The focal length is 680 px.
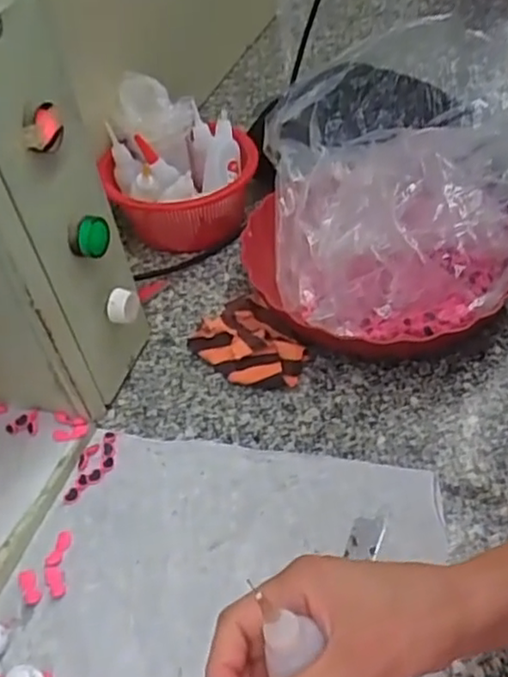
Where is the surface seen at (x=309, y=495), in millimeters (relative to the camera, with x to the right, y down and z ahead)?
(40, 113, 480)

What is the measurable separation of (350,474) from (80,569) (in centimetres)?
19.5

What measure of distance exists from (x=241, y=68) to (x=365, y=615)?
841mm

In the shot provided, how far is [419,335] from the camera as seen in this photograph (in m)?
0.539

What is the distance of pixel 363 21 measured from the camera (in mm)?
1059

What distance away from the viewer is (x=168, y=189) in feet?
2.085

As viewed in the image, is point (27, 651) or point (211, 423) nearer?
point (27, 651)

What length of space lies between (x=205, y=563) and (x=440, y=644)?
0.206 meters

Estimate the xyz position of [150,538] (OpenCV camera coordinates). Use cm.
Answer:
(-7.0, 13.7, 46.9)

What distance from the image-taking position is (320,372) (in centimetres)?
56.1

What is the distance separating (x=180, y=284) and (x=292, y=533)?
0.288 m

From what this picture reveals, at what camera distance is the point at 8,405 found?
54.4 centimetres

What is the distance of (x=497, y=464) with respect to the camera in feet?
1.568

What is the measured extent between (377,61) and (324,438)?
39.7cm

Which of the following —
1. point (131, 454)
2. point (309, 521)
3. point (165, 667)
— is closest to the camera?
point (165, 667)

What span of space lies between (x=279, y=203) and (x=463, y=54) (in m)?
0.248

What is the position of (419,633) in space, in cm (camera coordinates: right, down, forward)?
(6.9, 12.4, 27.5)

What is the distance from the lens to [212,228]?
0.682 meters

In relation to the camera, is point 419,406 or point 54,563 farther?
point 419,406

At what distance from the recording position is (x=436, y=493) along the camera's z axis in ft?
1.535

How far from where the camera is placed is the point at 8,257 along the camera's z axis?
42.5cm

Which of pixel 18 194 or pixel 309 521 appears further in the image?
pixel 309 521

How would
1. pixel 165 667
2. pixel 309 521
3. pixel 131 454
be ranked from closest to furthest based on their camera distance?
pixel 165 667 → pixel 309 521 → pixel 131 454
